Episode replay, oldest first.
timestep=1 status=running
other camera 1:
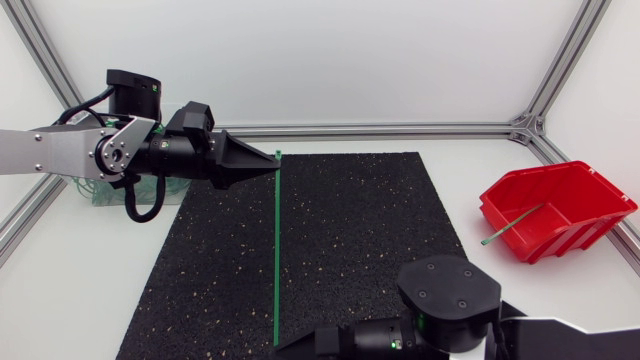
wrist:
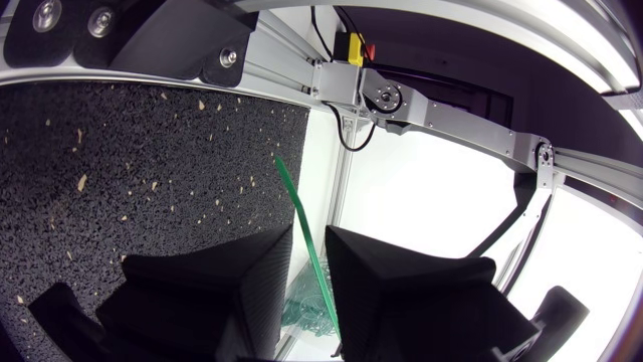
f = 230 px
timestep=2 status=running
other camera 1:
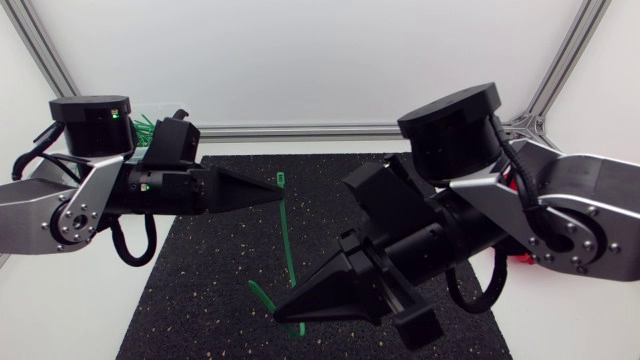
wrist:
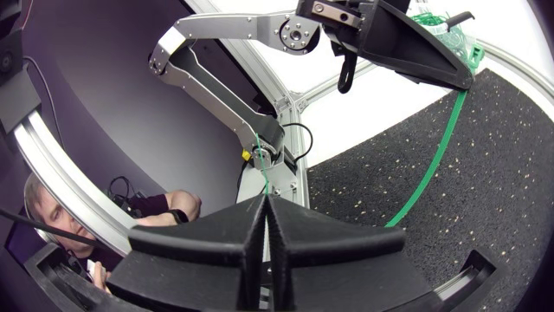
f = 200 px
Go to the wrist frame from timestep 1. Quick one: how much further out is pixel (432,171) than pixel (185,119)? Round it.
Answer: 53 centimetres.
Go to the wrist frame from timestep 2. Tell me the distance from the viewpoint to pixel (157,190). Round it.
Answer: 117 centimetres.
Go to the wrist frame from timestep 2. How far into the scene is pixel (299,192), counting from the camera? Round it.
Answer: 38 centimetres.
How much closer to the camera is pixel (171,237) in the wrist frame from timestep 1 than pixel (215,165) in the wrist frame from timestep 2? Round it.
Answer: 155 centimetres.
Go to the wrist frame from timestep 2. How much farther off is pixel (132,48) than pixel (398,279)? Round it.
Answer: 129 centimetres.
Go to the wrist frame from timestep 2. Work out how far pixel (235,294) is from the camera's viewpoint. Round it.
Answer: 3 centimetres.
